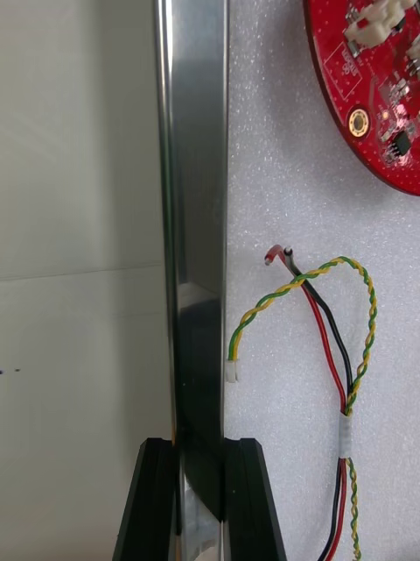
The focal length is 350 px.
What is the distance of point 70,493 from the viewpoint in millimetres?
149

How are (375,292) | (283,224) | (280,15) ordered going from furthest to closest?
1. (375,292)
2. (283,224)
3. (280,15)

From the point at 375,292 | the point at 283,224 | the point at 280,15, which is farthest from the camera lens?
the point at 375,292

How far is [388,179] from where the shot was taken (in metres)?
0.127

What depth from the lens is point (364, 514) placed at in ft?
0.668

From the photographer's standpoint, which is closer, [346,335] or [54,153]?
[54,153]

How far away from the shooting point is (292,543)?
195mm

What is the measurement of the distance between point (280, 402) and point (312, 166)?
102mm

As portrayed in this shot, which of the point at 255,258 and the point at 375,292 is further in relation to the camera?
the point at 375,292

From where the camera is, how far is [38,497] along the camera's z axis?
146 millimetres

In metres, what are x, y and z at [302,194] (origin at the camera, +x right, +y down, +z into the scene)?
(0.035, -0.031, 0.123)

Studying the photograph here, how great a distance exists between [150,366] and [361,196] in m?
0.103

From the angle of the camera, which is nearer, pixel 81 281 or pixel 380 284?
pixel 81 281

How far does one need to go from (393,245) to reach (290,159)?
61 mm

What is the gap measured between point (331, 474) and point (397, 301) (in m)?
0.100

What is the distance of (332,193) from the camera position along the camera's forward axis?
12.5 centimetres

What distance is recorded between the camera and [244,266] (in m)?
0.130

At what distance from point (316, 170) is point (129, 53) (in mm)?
70

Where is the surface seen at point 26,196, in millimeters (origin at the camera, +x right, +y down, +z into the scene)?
(-54, -26, 105)

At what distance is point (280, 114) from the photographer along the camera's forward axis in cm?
11.2

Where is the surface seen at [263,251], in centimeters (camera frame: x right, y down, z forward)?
(2.3, -1.1, 13.0)

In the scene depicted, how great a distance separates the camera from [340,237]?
0.442 feet

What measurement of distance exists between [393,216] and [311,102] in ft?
0.188
